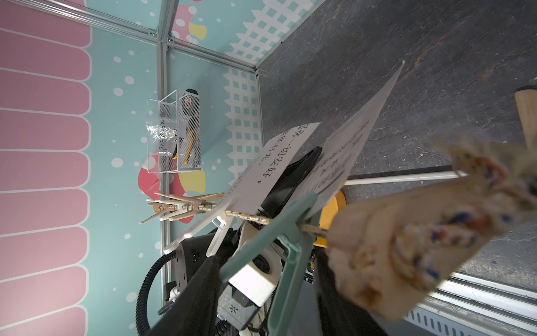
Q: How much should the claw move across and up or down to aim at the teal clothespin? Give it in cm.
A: 0.8 to the right; 1.7 up
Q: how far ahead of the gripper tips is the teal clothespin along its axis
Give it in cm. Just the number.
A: 0.9
